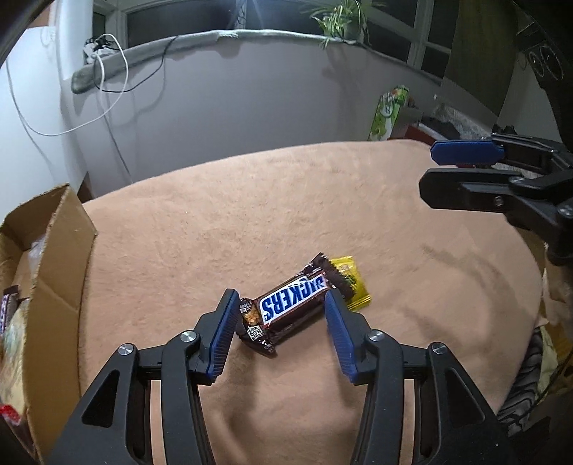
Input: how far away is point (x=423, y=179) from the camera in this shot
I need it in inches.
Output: 3.2
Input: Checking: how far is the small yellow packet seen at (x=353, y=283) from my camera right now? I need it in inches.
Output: 5.9
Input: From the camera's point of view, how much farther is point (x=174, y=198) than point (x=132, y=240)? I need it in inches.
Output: 1.5
